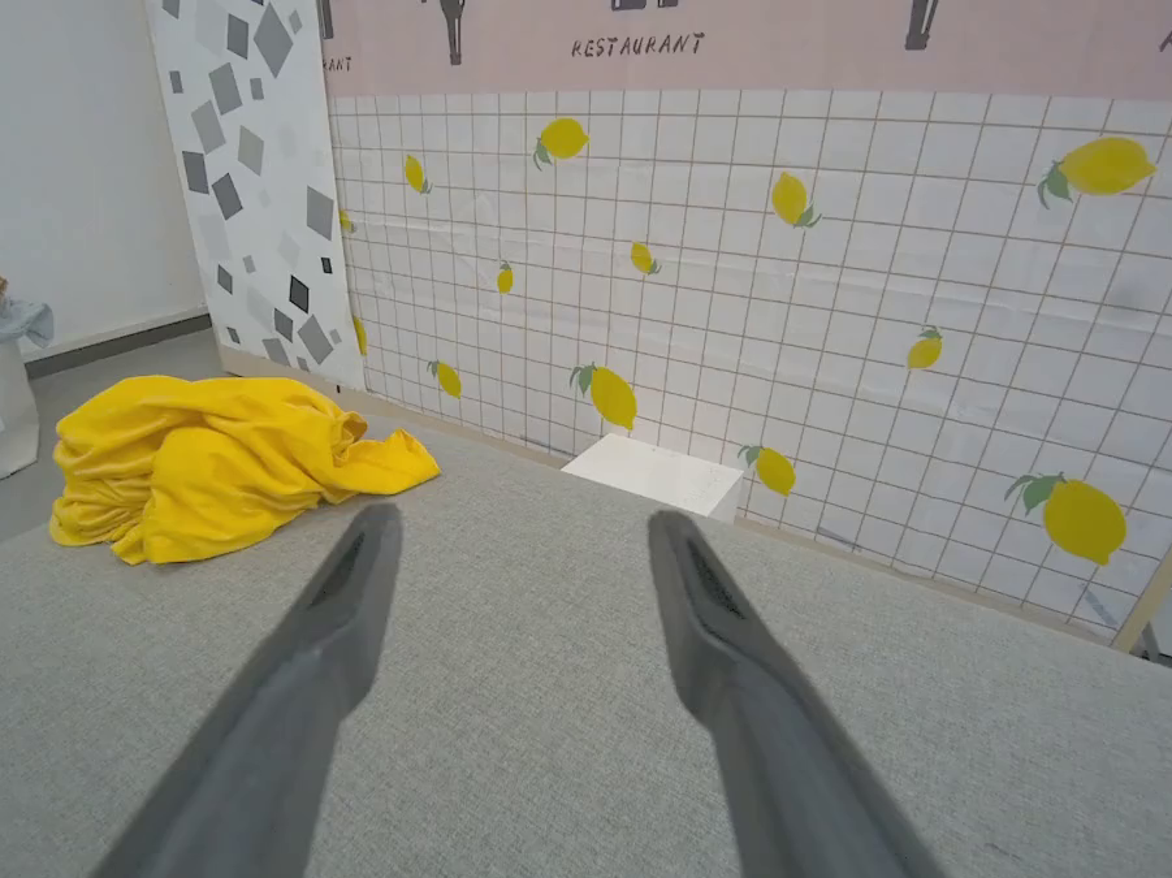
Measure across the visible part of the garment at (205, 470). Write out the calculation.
Actual span ≈ 24.3 cm
Opposite edges: (61, 470), (439, 470)
Apparent span = 439 − 61 = 378 px
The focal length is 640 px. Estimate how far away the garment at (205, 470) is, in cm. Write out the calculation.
Depth = focal length × actual span / apparent span = 640 × 24.3 / 378 = 41.1 cm
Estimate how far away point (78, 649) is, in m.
0.328
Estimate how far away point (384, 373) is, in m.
1.301
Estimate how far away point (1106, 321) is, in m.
0.622
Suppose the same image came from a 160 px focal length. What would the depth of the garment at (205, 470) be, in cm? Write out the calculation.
Depth = focal length × actual span / apparent span = 160 × 24.3 / 378 = 10.3 cm
